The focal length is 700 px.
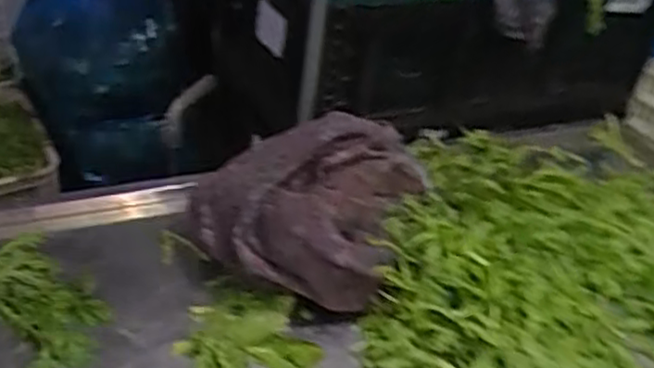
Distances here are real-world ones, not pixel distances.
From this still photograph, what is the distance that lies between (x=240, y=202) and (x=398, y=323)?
19.9 cm

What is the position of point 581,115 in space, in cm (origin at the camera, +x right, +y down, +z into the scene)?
(41.0, -11.1, 116.4)

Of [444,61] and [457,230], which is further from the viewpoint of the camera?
[444,61]

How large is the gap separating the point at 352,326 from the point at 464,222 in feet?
0.56

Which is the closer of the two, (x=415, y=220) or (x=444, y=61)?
(x=415, y=220)

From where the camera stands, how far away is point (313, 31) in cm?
86.1

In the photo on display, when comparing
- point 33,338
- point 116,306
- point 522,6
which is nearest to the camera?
point 33,338

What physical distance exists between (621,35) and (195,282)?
762 millimetres

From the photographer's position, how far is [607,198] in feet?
2.96

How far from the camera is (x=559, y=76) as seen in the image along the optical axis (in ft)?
3.62

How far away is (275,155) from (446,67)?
38.8cm

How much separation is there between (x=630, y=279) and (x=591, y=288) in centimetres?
7.3

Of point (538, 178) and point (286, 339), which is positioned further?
point (538, 178)

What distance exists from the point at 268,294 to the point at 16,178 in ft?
2.94

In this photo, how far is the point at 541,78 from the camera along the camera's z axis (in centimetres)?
109.6

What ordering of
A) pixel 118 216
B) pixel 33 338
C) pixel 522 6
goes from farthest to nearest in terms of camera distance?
pixel 522 6 → pixel 118 216 → pixel 33 338

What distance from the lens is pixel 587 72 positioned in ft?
3.66

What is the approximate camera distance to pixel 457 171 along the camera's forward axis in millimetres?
992

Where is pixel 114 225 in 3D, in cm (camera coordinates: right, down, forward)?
(-24.9, 4.9, 81.3)

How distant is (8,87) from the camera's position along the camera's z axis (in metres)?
1.62

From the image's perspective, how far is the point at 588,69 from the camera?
1.11 m

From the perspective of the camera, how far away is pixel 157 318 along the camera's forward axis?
2.281 ft

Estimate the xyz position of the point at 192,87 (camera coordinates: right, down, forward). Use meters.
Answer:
(-0.230, -0.164, 1.188)
